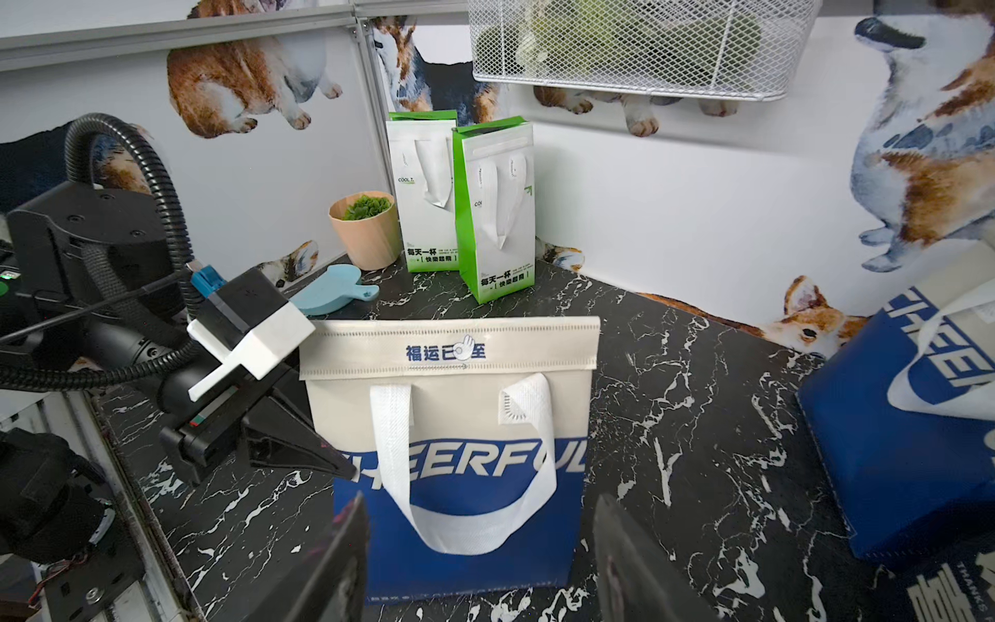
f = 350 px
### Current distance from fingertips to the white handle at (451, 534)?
8.0 in

